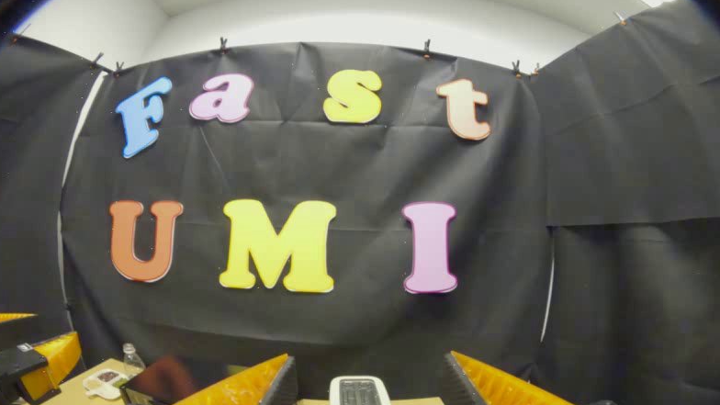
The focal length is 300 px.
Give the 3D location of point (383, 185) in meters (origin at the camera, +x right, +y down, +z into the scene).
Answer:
(0.071, -0.058, 0.902)

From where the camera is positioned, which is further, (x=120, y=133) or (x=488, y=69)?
(x=488, y=69)

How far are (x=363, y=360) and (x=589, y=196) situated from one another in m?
0.888

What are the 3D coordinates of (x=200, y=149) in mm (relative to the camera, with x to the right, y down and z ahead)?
(-527, -221, 879)

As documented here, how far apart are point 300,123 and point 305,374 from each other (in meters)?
0.919

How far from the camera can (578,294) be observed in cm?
67.4

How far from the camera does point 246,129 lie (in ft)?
3.042

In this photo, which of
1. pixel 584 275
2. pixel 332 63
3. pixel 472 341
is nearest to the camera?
pixel 584 275

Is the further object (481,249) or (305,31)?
(305,31)

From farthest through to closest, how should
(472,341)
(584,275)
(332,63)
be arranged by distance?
(332,63) → (472,341) → (584,275)

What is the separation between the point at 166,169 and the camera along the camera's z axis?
32.26 inches

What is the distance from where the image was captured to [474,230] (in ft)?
2.869

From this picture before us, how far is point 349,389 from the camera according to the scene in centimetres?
50.8

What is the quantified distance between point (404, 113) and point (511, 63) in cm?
60.6

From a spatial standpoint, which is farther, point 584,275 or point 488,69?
point 488,69

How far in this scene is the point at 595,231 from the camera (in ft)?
2.118

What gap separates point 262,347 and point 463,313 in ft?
2.115

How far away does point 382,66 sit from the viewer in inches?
39.07

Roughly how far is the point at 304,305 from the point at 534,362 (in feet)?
2.805

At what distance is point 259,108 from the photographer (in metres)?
0.949

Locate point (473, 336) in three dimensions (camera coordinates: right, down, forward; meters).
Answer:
(0.370, 0.474, 0.806)

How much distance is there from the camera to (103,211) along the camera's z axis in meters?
0.692

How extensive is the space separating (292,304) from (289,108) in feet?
2.377
